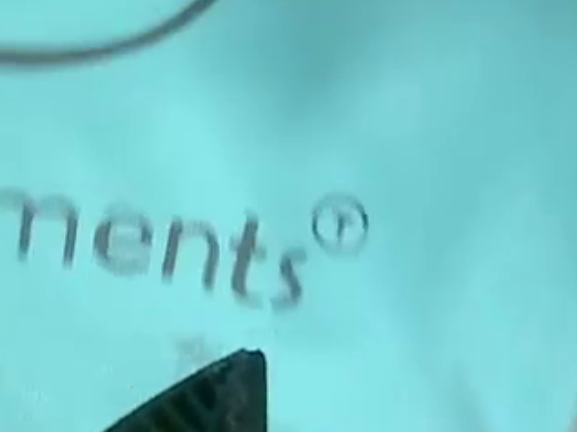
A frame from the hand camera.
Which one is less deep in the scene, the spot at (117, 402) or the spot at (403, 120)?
spot at (403, 120)
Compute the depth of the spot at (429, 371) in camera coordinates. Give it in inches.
7.9
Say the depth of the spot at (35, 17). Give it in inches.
7.1
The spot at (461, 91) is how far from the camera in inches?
7.0
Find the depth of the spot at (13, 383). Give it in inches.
8.4
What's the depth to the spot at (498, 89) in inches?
6.9
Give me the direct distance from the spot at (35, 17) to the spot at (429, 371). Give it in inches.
4.8
